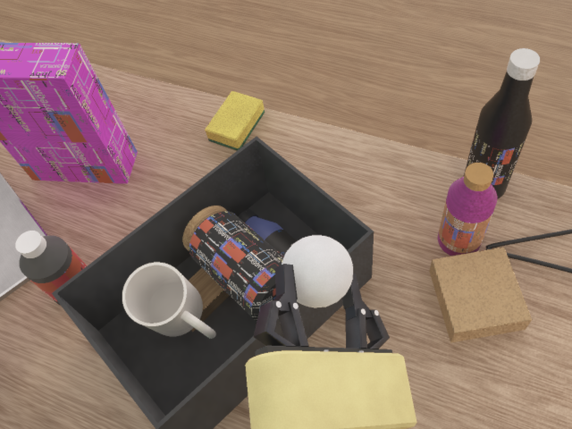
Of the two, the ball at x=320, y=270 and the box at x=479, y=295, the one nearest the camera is the ball.
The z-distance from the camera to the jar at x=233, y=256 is 65 centimetres.
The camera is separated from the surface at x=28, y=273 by 69 centimetres.
